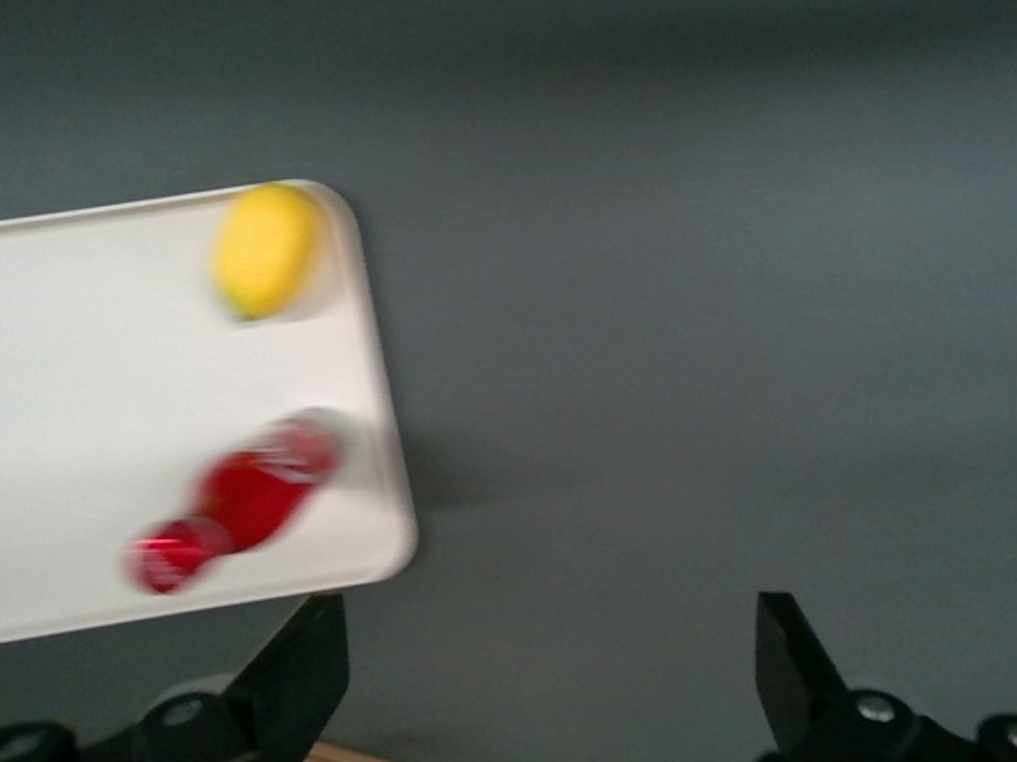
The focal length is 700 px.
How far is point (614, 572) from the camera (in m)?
0.483
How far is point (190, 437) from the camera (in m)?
0.446
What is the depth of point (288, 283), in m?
0.404
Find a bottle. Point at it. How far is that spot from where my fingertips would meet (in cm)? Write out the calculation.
Where the fingertips would meet: at (543, 606), depth: about 15.5 cm
Bottle: at (247, 493), depth: about 35.5 cm
Ahead = object depth - fingertip depth = 35.5 - 15.5 = 20.0 cm
Right of the fingertips: about -16.4 cm
Down from the fingertips: about 1.1 cm
Total distance = sqrt(ahead^2 + right^2 + down^2) = sqrt(20.0^2 + (-16.4)^2 + 1.1^2) = 25.9 cm
